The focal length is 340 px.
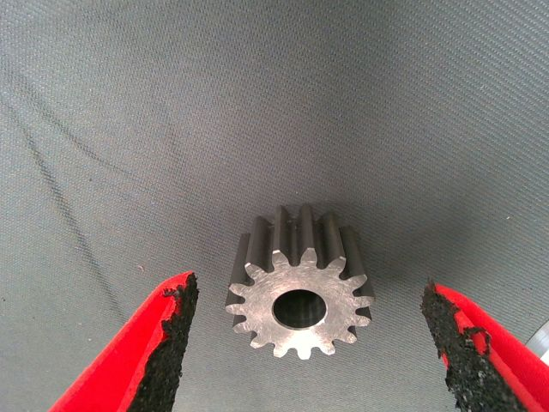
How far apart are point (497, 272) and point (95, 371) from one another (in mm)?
128

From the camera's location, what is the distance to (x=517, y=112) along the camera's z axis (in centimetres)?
9.5

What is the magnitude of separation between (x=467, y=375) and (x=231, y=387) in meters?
0.114

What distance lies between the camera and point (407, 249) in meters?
0.117

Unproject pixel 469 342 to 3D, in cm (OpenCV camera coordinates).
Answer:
(4.2, 3.0, 7.4)

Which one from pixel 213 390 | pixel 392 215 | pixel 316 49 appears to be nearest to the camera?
pixel 316 49

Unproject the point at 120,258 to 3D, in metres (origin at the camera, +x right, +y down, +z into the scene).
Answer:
(-0.058, 0.018, 0.122)

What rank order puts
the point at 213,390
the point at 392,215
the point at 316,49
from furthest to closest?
the point at 213,390 → the point at 392,215 → the point at 316,49

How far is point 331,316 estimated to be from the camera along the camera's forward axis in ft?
0.321

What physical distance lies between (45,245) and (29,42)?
0.068 meters

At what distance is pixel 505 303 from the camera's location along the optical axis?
0.128 m

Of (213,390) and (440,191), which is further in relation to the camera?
(213,390)

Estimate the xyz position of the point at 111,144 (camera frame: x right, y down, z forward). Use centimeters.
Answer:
(-5.2, -2.0, 10.1)

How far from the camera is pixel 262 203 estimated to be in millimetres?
110

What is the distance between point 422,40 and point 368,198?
4.7 centimetres

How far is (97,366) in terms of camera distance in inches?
2.40

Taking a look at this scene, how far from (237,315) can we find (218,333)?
0.042 meters

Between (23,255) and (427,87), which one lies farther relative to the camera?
(23,255)

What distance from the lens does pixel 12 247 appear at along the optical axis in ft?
0.396

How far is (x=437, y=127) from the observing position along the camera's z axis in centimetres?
9.8

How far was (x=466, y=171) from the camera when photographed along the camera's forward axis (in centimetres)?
10.4

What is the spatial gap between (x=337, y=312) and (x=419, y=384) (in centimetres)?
8.8
